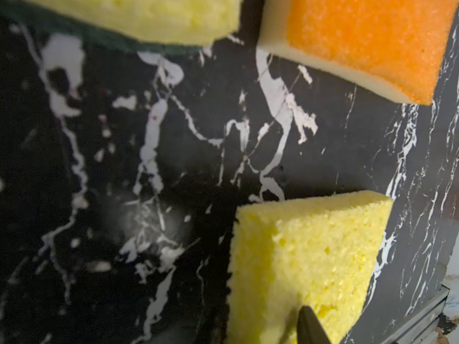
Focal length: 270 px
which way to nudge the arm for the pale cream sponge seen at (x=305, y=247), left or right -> right
